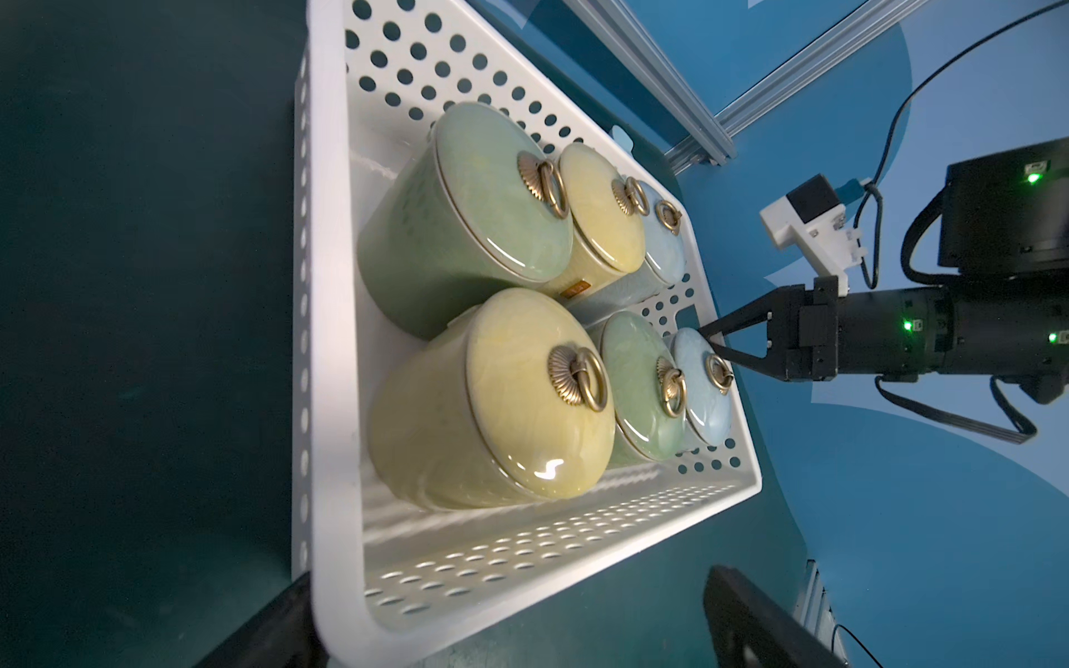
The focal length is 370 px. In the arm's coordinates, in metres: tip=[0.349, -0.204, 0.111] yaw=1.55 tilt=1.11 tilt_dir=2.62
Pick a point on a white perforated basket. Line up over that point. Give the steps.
White perforated basket: pixel (417, 576)
Where the gripper would land: (384, 566)
Gap right in the image ≈ 0.008 m
Gap up in the image ≈ -0.003 m
Image right, in the arm's axes = (cos(yaw), sin(yaw)) = (cos(1.55), sin(1.55)) = (0.021, 1.000)
Image up, in the arm's axes = (-sin(yaw), cos(yaw)) = (-1.000, 0.021)
Move = gap right · image right + gap up · image up = 0.008 · (0.021, 1.000) + (-0.003) · (-1.000, 0.021) = (0.003, 0.008) m
Target = tip + move = (0.349, -0.204) + (0.003, 0.008) = (0.352, -0.196) m
Distance to move = √(0.003² + 0.008²) = 0.009 m
Lined up to begin with (within 0.02 m)? 0.009 < 0.02, so yes
